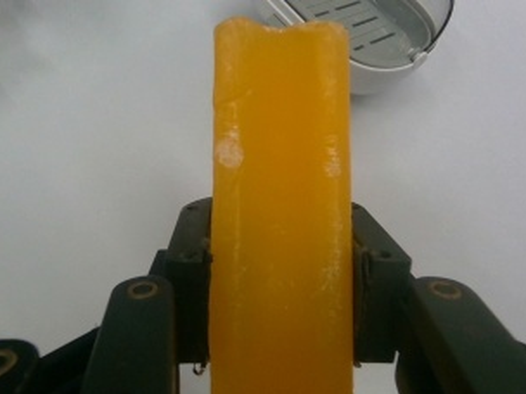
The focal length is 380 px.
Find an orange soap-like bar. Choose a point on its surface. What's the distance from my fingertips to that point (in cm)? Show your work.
Where the fingertips would meet: pixel (267, 229), depth ≈ 11.2 cm
Orange soap-like bar: pixel (281, 325), depth ≈ 7.9 cm
Ahead = object depth − fingertip depth = 7.9 − 11.2 = -3.3 cm
Right of the fingertips ≈ 0.0 cm
Down from the fingertips ≈ 1.8 cm
Distance = √(ahead² + right² + down²) = √((-3.3)² + 0.0² + 1.8²) = 3.8 cm
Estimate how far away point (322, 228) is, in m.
0.081
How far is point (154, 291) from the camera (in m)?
0.071
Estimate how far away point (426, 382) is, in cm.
6.3
